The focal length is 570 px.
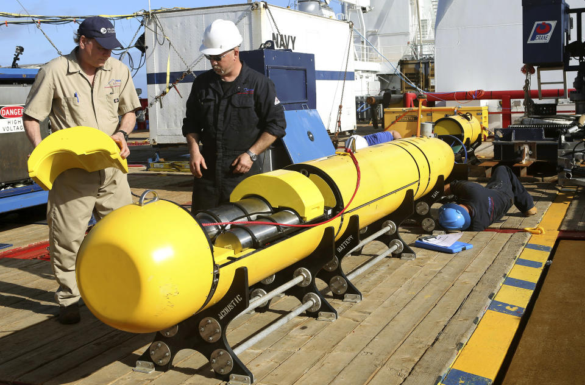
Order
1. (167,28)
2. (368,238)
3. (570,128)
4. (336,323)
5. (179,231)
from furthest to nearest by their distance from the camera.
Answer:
(167,28)
(570,128)
(368,238)
(336,323)
(179,231)

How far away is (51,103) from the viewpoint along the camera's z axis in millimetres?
3645

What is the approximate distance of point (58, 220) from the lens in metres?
3.66

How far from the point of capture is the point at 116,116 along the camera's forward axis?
398 cm

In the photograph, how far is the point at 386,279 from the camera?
4441 mm

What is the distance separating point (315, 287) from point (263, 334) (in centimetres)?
65

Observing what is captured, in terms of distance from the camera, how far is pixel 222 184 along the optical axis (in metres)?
3.93

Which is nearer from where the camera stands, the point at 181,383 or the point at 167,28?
the point at 181,383

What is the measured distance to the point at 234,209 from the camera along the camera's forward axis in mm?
3230

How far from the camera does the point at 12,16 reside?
1055cm

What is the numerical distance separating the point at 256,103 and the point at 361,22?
2634 centimetres

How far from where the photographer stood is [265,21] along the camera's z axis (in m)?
10.3

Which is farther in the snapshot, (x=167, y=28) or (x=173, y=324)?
(x=167, y=28)

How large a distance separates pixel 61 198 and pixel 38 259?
76.2 inches

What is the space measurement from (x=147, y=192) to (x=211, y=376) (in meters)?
1.02

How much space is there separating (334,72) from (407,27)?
1757 centimetres

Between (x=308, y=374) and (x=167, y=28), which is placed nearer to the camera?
(x=308, y=374)

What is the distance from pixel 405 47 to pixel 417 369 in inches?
1121

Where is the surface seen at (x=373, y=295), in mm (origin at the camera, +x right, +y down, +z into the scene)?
(578, 734, 4098)

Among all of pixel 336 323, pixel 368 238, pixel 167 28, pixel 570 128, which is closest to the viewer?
pixel 336 323

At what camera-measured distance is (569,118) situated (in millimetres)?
8953

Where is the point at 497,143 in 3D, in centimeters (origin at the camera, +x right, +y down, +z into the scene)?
(315, -75, 880)

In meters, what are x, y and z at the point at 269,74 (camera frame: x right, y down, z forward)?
(-0.31, -1.55, 7.51)
